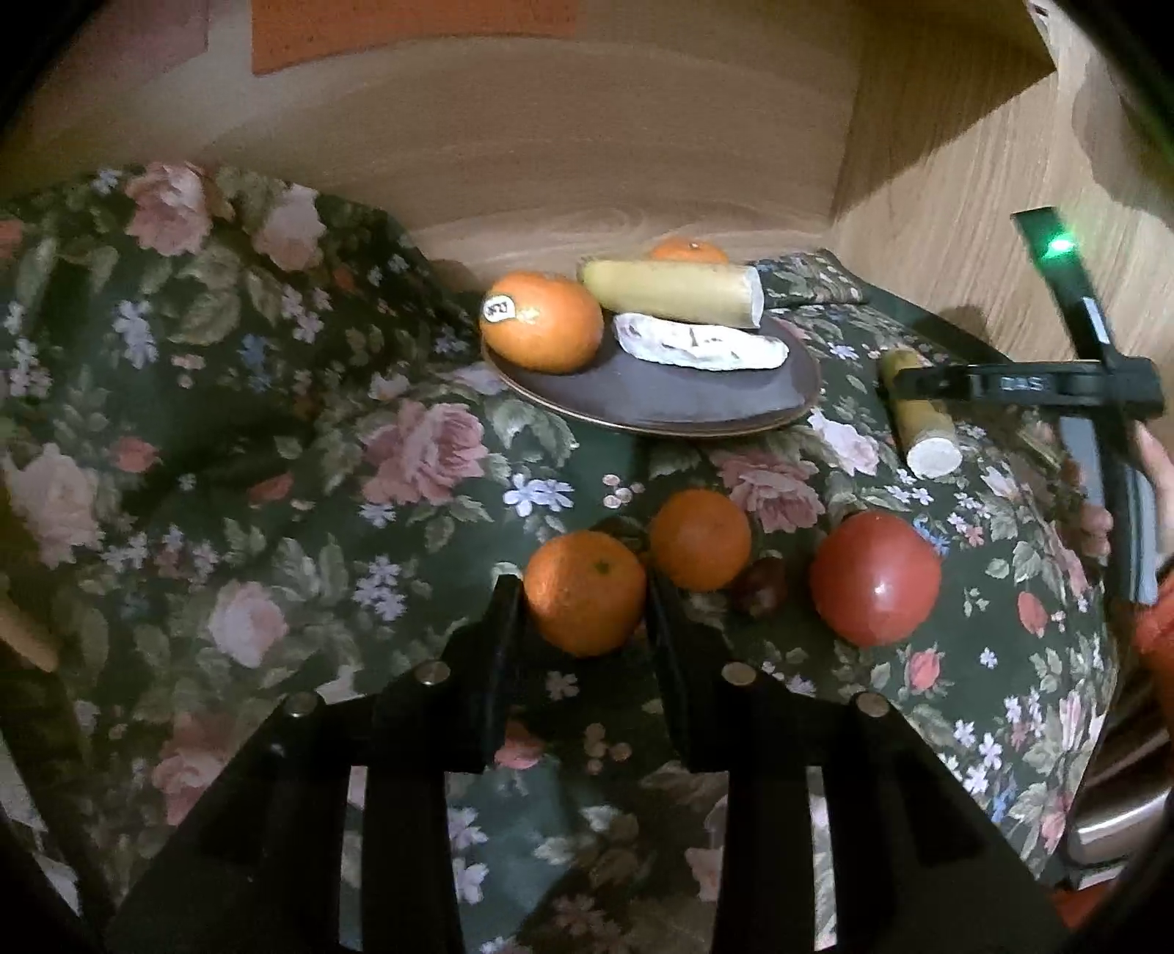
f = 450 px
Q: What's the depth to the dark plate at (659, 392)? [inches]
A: The camera is 9.1 in from the dark plate at (659, 392).
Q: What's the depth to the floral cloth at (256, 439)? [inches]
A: The camera is 6.8 in from the floral cloth at (256, 439).
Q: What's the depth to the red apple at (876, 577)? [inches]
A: The camera is 4.6 in from the red apple at (876, 577).
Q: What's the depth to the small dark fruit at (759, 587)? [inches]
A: The camera is 5.9 in from the small dark fruit at (759, 587).
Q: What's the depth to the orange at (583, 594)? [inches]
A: The camera is 4.3 in from the orange at (583, 594).
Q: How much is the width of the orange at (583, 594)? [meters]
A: I'd put it at 0.032 m.
